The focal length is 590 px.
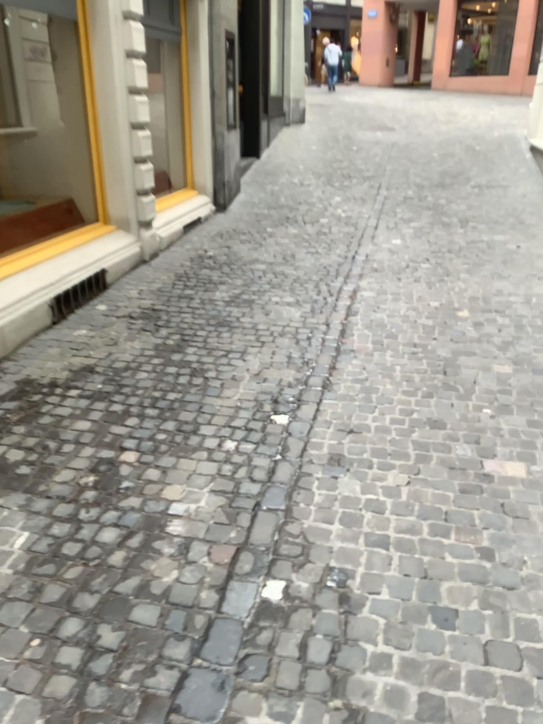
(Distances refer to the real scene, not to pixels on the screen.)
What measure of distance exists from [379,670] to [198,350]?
2434 mm

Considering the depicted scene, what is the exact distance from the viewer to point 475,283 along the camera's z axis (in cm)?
488

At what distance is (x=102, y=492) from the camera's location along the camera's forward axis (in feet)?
8.37

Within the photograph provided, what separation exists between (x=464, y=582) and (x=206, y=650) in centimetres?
91

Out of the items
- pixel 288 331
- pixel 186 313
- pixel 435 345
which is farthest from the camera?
pixel 186 313

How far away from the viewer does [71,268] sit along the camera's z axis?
4.63 metres

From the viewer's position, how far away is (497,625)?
6.25 ft

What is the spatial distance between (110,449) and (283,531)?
3.26 ft

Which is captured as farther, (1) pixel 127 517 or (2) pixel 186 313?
(2) pixel 186 313

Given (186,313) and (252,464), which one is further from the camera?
(186,313)

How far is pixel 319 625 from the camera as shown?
6.29 ft

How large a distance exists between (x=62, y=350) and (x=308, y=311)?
5.76 ft

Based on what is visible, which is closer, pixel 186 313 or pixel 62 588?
pixel 62 588

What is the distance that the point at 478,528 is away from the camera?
2318 millimetres

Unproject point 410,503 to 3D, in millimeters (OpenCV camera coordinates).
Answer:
(580, 620, 2467)

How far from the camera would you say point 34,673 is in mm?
1749

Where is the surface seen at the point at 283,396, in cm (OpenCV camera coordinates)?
(7, 24, 334)

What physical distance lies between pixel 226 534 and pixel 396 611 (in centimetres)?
70

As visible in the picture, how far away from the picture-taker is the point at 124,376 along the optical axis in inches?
140

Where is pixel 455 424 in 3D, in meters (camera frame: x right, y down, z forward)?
(0.94, 0.36, 3.03)

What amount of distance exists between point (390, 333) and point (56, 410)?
7.23 feet

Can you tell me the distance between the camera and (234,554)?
87.2 inches

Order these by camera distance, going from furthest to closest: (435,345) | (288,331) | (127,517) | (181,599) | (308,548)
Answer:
(288,331) > (435,345) > (127,517) > (308,548) > (181,599)
